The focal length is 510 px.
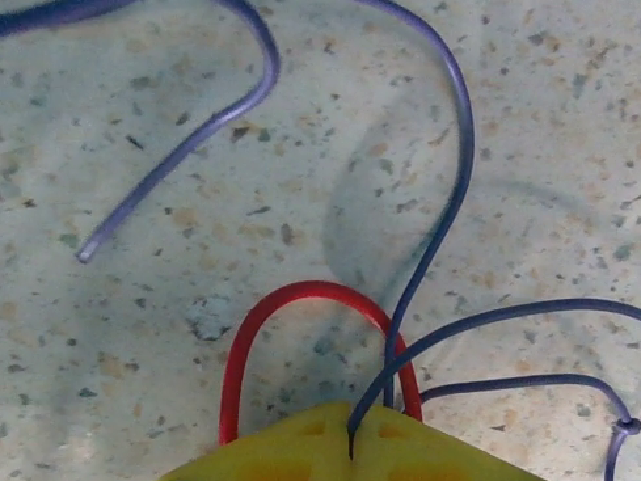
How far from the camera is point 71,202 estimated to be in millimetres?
83

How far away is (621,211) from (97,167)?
9.8cm

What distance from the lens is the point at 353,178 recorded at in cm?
9.0

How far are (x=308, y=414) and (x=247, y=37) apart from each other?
0.06 meters

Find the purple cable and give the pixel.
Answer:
(467, 129)

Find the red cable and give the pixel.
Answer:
(304, 288)

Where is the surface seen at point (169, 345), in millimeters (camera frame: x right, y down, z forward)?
(-26, 18, 90)

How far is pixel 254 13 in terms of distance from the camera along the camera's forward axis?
8.2 cm

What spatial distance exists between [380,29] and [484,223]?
4.0cm

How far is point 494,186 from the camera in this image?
9.5 cm

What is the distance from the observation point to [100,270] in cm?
8.6

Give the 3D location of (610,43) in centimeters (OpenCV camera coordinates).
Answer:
(5.5, -3.7, 9.3)

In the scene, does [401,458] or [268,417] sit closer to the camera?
[401,458]

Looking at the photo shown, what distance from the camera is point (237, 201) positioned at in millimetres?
87

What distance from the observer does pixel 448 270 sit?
0.10m

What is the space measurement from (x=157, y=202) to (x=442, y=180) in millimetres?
50

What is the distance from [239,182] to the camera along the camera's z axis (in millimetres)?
87
